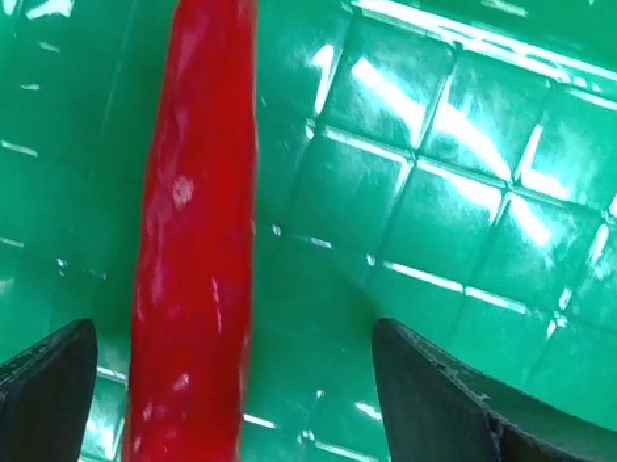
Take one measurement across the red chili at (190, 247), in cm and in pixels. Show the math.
Real size: about 2.5 cm
Opposite edges: (141, 244), (252, 252)
Size in the image = sqrt((252 - 141)^2 + (252 - 244)^2) = 111 px
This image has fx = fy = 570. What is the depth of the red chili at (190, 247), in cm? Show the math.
Depth = focal length * real size / size in the image = 570 * 2.5 / 111 = 12.8 cm
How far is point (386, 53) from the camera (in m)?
0.136
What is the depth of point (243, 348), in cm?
13.3
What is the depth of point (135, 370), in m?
0.133
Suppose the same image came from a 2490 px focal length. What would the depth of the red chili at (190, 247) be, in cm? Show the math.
Depth = focal length * real size / size in the image = 2490 * 2.5 / 111 = 56.1 cm
